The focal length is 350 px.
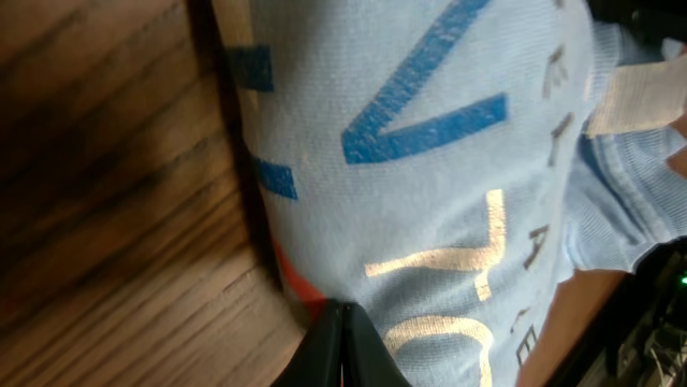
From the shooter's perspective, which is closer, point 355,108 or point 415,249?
point 355,108

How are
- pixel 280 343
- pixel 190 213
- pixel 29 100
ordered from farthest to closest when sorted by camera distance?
1. pixel 280 343
2. pixel 190 213
3. pixel 29 100

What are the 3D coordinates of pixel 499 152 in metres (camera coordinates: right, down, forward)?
(0.044, -0.012, 0.099)

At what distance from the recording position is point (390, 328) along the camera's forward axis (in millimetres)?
101

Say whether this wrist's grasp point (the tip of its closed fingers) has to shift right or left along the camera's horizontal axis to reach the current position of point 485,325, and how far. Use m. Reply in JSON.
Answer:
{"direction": "right", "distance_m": 0.048}

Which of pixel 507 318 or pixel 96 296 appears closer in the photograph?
pixel 96 296

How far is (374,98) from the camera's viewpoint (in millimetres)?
77

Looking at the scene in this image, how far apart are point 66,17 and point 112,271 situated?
5.6 centimetres

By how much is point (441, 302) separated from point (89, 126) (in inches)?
3.96

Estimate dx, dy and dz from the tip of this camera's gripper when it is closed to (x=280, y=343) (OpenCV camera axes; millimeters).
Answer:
(-22, 19, 28)

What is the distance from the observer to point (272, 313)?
11.7 cm

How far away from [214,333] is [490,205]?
0.304 feet

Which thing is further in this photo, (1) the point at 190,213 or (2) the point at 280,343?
(2) the point at 280,343

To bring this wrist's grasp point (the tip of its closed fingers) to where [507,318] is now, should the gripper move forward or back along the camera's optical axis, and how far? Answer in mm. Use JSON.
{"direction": "forward", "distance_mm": 28}

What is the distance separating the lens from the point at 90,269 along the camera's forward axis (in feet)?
0.271

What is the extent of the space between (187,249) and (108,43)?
52 mm

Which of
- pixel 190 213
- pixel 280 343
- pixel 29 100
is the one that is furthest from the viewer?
pixel 280 343

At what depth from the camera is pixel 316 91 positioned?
0.074 metres

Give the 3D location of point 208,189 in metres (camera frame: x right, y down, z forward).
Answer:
(-0.036, -0.001, 0.092)

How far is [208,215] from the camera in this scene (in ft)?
0.309

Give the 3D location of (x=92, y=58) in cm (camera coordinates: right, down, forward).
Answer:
(-5.1, -2.8, 7.0)

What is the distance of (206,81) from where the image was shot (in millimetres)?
83

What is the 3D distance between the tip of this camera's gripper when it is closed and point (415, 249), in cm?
2.8

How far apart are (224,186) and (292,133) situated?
0.028m

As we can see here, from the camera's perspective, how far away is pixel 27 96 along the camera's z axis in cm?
6.7

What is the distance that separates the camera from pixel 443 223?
0.098m
